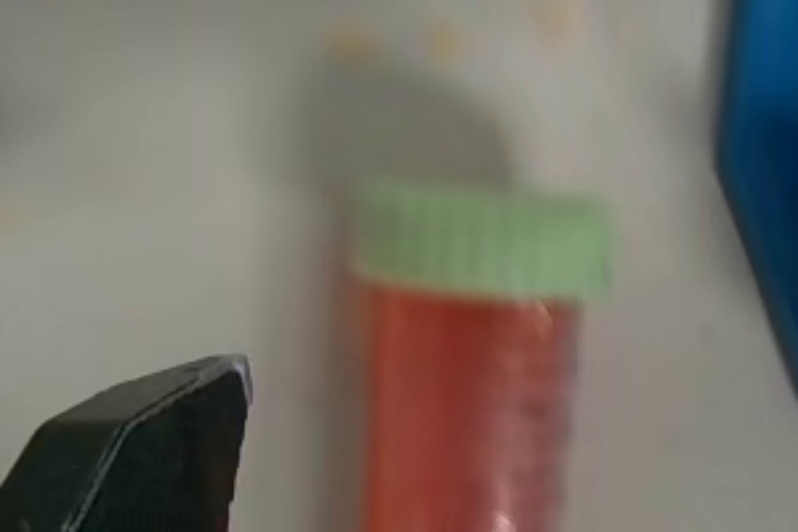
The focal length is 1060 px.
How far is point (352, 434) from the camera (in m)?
0.154
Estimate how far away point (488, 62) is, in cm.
15.5
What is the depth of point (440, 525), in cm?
14.2
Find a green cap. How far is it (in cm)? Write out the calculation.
Position in the image: (472, 243)
Edge pixels: (354, 233), (609, 251)
Size in the image = sqrt((609 - 354)**2 + (251 - 233)**2) = 256 px
Real size ~ 3.4 cm
Distance = focal length * real size / size in the image = 1060 * 3.4 / 256 = 14.1 cm
